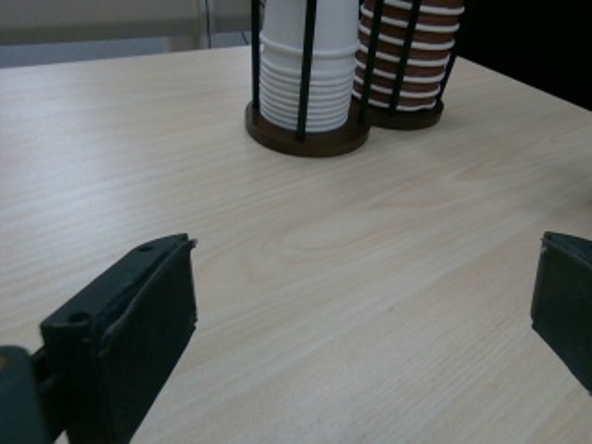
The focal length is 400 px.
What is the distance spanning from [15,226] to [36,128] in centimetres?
11.7

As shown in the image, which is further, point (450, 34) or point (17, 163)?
point (450, 34)

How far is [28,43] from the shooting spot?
52.67 inches

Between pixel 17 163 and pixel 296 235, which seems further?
pixel 17 163

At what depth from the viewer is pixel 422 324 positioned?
0.643 ft

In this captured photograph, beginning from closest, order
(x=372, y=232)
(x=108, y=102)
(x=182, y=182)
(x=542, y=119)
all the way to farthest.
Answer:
(x=372, y=232) < (x=182, y=182) < (x=108, y=102) < (x=542, y=119)

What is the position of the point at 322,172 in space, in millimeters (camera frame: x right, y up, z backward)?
(21, 36, -298)

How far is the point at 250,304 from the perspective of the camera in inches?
7.89

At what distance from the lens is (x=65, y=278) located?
206 mm

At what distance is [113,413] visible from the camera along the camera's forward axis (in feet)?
0.214

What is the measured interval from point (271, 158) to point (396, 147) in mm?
110

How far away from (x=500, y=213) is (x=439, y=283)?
95mm

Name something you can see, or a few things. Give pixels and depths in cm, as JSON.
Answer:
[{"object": "white cups", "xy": [330, 82], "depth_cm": 29.7}]

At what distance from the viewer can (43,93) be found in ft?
1.191

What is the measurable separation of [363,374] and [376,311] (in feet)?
0.119

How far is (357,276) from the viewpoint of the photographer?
0.718 feet

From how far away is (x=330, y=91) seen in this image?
30.2cm

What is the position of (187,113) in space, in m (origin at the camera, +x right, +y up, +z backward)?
(-0.092, 0.093, -0.355)
